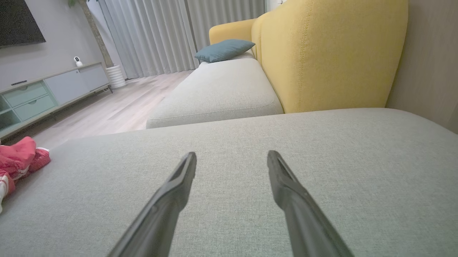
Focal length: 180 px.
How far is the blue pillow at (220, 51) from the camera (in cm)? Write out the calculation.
Real span ≈ 52.9 cm
Edge pixels: (199, 59), (250, 41)
Span in pixels = √((250 − 199)² + (59 − 41)²) = 54 px
Depth = focal length × real span / span in pixels = 180 × 52.9 / 54 = 176.3 cm
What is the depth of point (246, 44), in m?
1.649
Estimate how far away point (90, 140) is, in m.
0.531
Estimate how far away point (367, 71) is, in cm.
49.6
